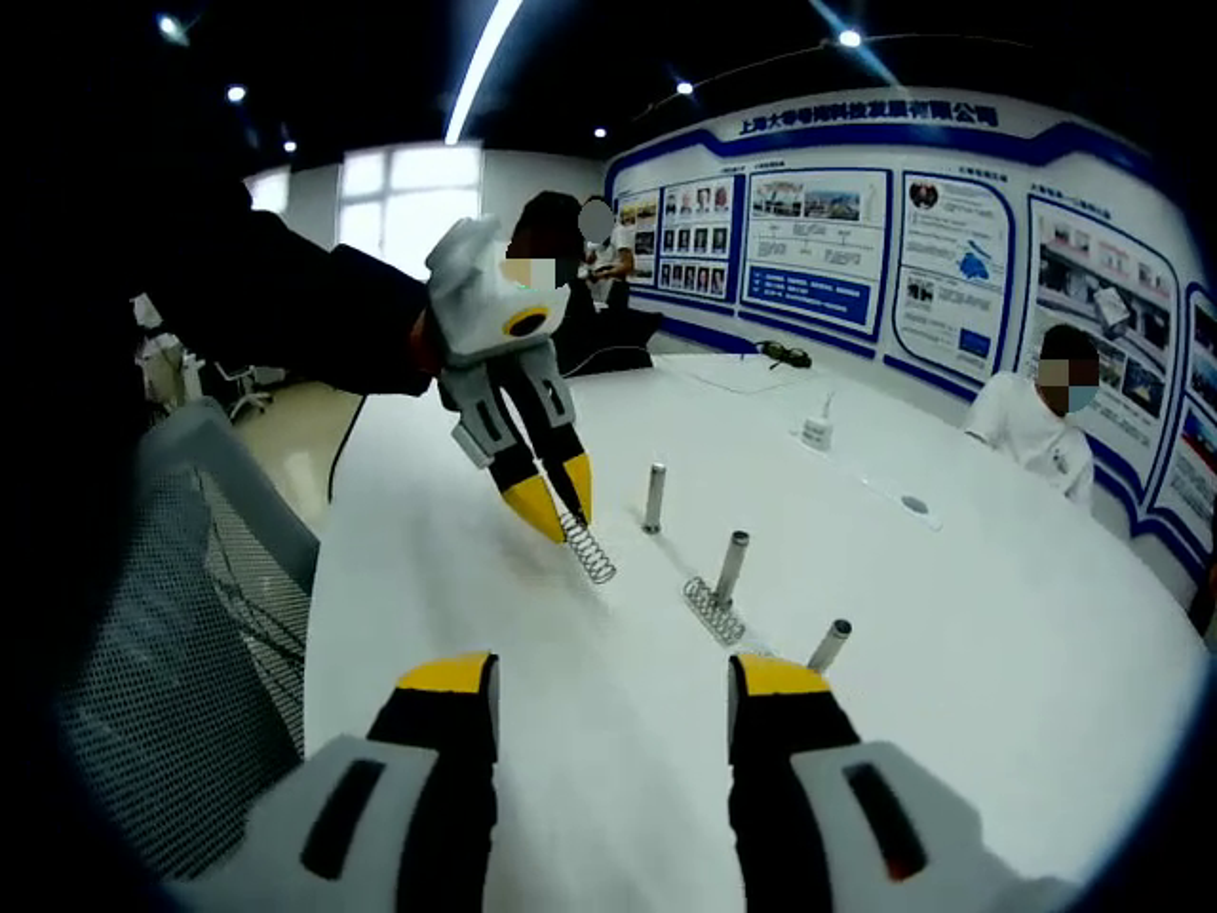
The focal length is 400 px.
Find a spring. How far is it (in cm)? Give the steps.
Position in the image: (580, 541)
Edges: (562, 515), (607, 579)
Size in pixels = √((607 − 562)² + (579 − 515)²) = 78 px
True size ≈ 5.1 cm
Depth = focal length × true size ÷ size in pixels = 400 × 5.1 ÷ 78 = 26.2 cm
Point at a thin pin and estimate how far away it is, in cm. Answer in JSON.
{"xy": [656, 466], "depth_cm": 30.3}
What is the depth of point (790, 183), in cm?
195.1
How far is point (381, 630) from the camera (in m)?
0.207
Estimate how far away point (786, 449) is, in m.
0.493
